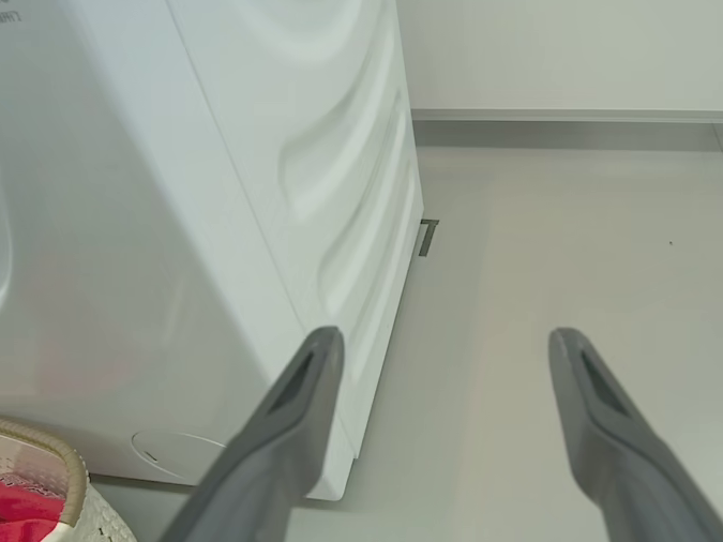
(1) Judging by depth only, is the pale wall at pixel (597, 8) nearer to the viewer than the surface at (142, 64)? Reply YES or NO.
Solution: NO
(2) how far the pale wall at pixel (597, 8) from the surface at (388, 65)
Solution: 33.4 cm
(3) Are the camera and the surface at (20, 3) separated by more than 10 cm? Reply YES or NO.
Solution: YES
